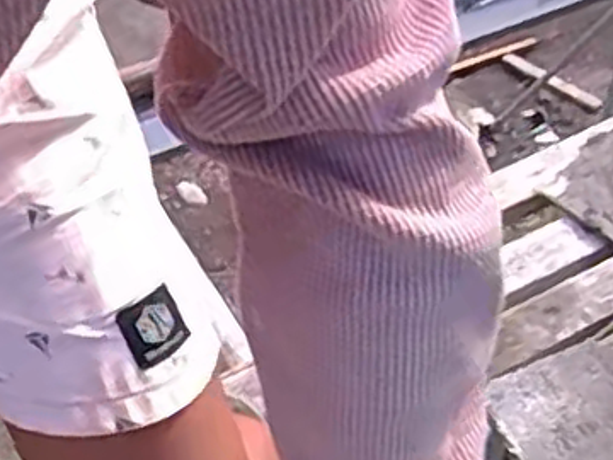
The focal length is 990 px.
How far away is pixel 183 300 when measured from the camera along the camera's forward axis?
21.35 inches

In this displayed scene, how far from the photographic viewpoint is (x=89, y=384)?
0.504 metres

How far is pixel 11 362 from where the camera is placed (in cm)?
51.2

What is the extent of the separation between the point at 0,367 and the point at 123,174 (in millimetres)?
117

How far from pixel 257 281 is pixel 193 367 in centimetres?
17.6

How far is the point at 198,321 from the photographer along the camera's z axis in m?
0.542

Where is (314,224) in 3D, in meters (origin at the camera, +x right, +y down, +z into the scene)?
(0.003, -0.002, 0.338)

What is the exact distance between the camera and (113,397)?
50.6 centimetres

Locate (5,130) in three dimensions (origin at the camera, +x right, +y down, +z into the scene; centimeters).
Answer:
(-14.0, -4.6, 48.2)

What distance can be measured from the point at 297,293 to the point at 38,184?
187 mm

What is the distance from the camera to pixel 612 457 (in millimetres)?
1085

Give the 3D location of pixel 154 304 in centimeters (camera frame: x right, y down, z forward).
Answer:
(-7.9, 3.9, 52.2)

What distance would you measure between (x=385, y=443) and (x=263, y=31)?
166 mm

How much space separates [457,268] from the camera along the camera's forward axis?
1.106ft

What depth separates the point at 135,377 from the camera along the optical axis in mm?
509

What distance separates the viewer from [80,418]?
51.0 centimetres
